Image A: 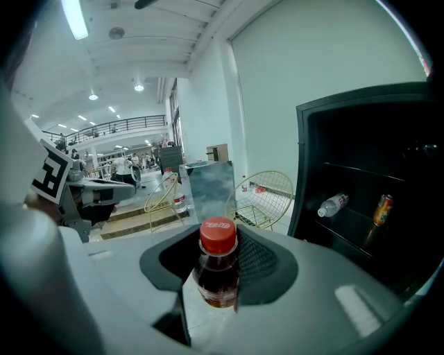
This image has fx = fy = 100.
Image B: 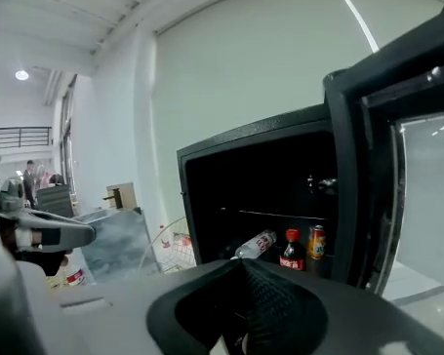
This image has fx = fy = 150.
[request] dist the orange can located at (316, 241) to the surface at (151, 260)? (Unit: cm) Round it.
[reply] Approximately 124 centimeters
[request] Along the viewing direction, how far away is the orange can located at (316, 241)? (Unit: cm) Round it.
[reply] Approximately 35 centimeters
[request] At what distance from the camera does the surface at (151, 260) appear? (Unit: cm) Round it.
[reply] Approximately 109 centimeters
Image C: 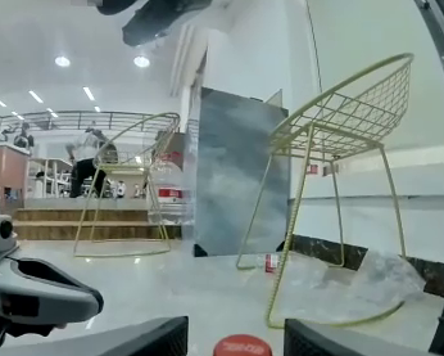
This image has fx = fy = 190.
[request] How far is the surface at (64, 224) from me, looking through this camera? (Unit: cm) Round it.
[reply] Approximately 114 centimeters
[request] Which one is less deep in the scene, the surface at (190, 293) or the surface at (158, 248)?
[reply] The surface at (190, 293)
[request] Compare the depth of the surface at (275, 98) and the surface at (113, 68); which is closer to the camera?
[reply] The surface at (275, 98)
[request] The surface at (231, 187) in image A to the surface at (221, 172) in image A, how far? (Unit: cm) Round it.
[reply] Approximately 25 centimeters
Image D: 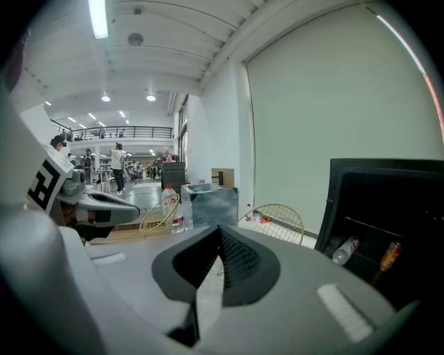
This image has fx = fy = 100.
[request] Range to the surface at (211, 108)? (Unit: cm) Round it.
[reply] Approximately 161 centimeters
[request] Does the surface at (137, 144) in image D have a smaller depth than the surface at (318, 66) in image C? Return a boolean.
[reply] False
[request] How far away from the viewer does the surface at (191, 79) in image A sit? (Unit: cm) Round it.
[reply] Approximately 166 centimeters
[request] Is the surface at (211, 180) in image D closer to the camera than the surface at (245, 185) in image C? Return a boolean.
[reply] False
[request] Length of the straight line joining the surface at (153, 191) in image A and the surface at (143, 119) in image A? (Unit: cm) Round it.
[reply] Approximately 602 centimeters
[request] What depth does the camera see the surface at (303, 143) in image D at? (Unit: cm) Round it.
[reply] Approximately 71 centimeters
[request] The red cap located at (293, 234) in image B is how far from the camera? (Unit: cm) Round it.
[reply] Approximately 28 centimeters
